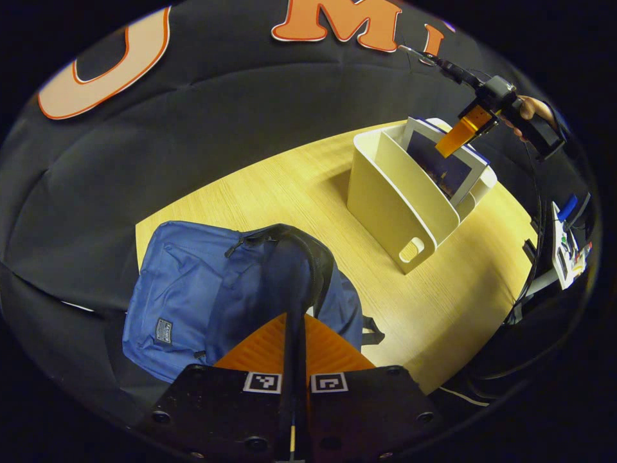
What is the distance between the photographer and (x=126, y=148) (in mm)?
262

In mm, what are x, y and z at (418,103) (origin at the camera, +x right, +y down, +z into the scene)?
(462, -578, 583)

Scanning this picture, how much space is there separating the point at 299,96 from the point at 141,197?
49.3 centimetres

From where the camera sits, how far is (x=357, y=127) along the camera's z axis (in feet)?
2.070

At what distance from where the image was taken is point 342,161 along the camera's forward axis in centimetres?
56.2

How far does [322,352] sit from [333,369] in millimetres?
16

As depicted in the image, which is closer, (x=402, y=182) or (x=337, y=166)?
(x=402, y=182)

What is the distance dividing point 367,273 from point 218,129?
47.6 centimetres

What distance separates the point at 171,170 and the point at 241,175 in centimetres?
19.8

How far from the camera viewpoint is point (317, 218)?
461 mm

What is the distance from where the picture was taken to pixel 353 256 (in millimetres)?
411

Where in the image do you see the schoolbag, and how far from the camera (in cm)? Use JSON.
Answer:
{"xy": [187, 289], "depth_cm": 29.7}

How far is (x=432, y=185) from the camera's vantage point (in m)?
0.308

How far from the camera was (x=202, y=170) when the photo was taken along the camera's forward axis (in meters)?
0.459

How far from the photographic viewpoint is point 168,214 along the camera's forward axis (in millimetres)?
475

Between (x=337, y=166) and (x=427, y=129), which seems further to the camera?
(x=337, y=166)

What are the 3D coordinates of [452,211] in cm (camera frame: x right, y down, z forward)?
(25.3, -4.0, 29.5)

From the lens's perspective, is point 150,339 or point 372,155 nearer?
point 150,339
